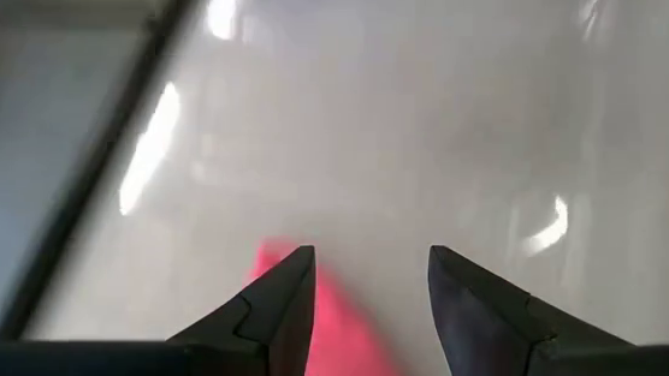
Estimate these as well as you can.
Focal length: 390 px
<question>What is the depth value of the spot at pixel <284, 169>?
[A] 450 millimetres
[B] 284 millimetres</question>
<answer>B</answer>
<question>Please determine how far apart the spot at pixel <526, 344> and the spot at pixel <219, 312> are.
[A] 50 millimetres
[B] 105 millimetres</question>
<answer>A</answer>
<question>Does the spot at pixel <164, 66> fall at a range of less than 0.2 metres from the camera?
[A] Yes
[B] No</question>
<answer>B</answer>
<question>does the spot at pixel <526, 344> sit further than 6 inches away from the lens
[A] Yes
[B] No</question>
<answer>B</answer>
